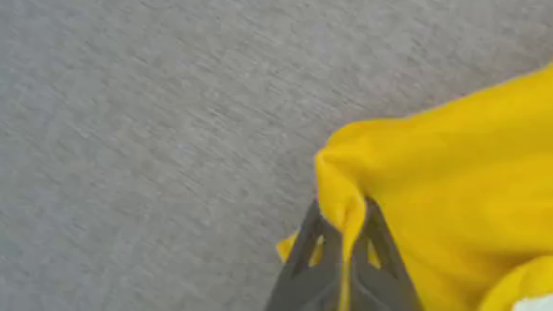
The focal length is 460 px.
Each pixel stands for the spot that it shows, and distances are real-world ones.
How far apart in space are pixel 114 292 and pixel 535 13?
12.6 centimetres

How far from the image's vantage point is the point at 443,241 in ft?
0.31

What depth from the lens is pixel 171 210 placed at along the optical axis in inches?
4.74

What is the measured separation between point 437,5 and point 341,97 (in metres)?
0.03

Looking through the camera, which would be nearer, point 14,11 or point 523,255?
point 523,255

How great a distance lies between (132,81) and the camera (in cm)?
12.9

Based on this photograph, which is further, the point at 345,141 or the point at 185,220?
the point at 185,220

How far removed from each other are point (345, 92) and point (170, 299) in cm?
6.7

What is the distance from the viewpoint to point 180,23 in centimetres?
12.9

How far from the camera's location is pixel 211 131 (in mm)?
121

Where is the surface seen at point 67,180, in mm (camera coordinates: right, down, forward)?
(-56, 7, 130)

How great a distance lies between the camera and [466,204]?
9.3 cm

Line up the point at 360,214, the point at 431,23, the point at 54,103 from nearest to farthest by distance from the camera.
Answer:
the point at 360,214 → the point at 431,23 → the point at 54,103

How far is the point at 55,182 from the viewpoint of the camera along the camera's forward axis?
131 mm

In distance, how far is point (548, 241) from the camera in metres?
0.09

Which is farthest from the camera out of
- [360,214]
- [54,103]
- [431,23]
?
[54,103]

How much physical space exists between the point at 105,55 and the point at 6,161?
41 millimetres

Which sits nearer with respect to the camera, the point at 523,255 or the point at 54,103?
the point at 523,255

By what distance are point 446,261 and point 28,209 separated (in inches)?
4.31

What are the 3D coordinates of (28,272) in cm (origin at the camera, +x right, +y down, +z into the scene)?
(-6.6, 3.1, 13.0)

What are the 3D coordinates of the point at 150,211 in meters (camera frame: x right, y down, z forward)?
(-0.032, 0.014, 0.122)

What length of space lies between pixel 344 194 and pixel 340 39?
4.5 cm

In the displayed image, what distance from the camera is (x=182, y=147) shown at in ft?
0.40
